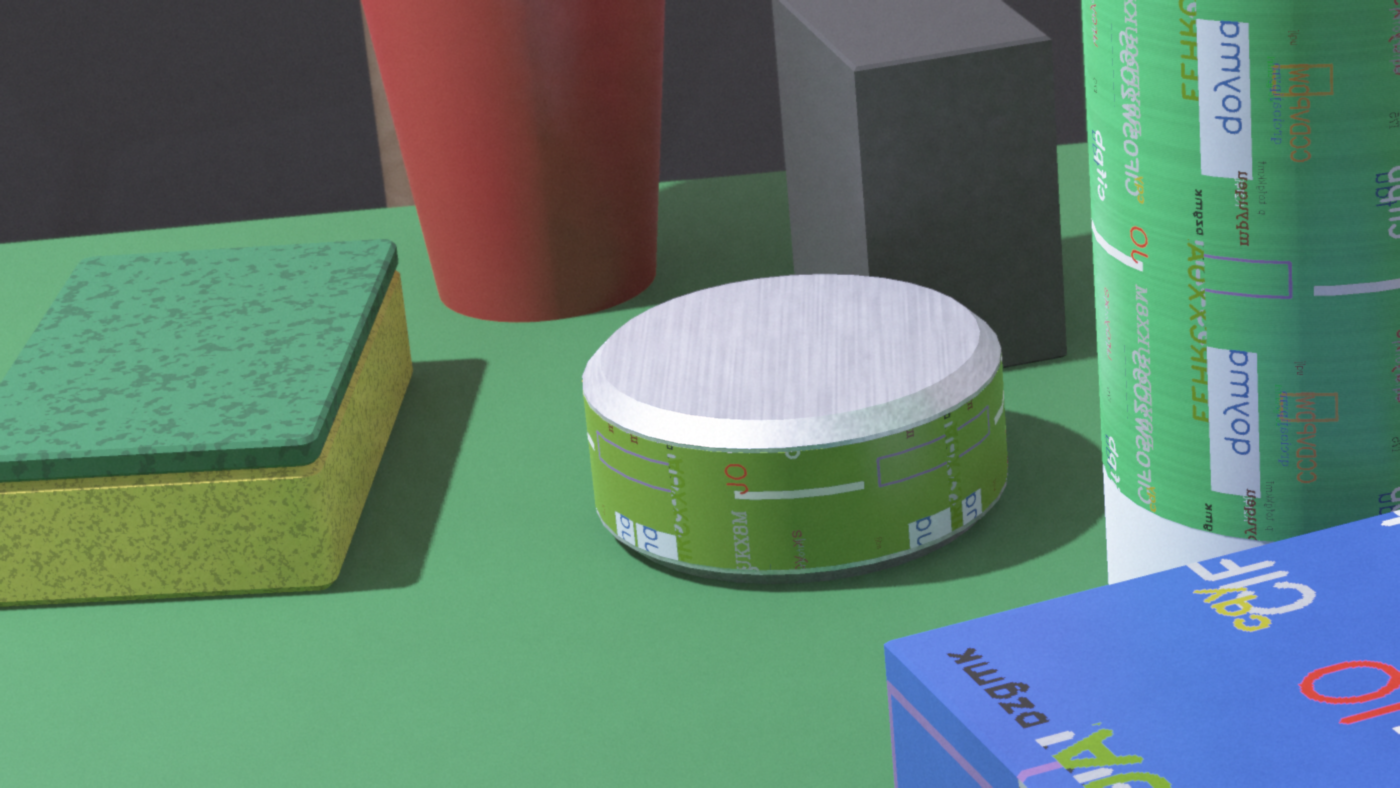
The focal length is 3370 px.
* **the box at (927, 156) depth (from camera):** 28.6 in.
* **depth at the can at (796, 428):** 25.4 in.
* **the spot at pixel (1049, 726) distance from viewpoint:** 19.5 in.
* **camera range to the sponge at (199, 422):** 26.6 in.
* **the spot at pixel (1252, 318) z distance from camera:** 21.8 in.
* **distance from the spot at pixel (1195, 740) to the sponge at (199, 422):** 10.1 in.
